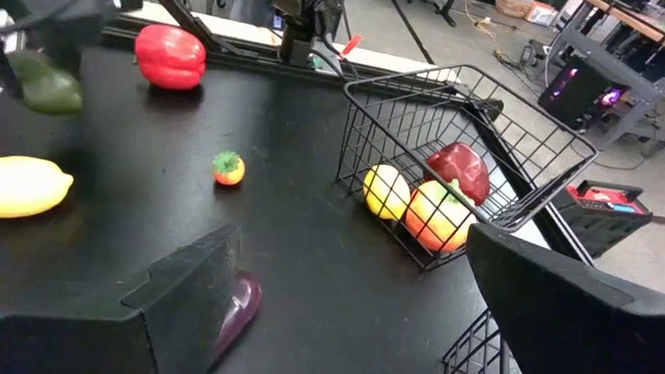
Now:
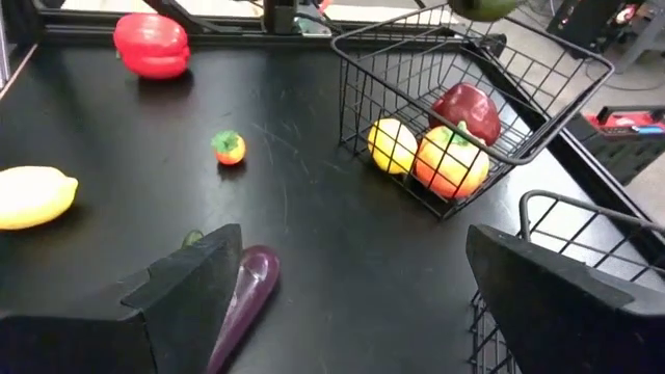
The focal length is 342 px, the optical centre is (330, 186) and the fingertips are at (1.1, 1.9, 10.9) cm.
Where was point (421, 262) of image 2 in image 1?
[399, 311]
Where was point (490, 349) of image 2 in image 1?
out of view
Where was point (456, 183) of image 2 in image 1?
[443, 239]
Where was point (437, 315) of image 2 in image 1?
[408, 367]
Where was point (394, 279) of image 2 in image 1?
[370, 325]
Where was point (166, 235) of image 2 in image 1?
[154, 247]
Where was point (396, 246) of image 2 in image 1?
[377, 291]
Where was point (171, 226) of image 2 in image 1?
[160, 239]
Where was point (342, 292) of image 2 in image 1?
[318, 330]
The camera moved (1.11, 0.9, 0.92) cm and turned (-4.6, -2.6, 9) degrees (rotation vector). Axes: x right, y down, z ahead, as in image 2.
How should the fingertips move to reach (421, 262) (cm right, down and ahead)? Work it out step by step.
In image 1: (399, 311)
Lens distortion: small
Without the rotation = (399, 311) rotated by (4.6, 2.6, -9) degrees = (430, 269)
Parallax in x = 430 - 421 = 9 px, too small to triangulate
Depth by eye: about 33.2 cm
Right of the camera = (x - centre x) * depth / focal length = (421 - 330) * 33.2 / 342 = 8.8 cm
Down from the camera = (y - centre y) * depth / focal length = (262 - 186) * 33.2 / 342 = 7.4 cm
Offset = (right, down, depth) - fingertips = (8.8, 7.4, 33.2) - (1.1, 1.9, 10.9) = (7.7, 5.5, 22.3) cm
Would the fingertips close on that exact spot? no
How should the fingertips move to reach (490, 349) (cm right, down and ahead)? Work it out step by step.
In image 1: out of view, so can't triangulate
Depth by eye: about 28.4 cm
Right of the camera: about 13.5 cm
Down from the camera: about 13.8 cm
Offset = (right, down, depth) - fingertips = (13.5, 13.8, 28.4) - (1.1, 1.9, 10.9) = (12.4, 11.9, 17.5) cm
Would the fingertips close on that exact spot? no
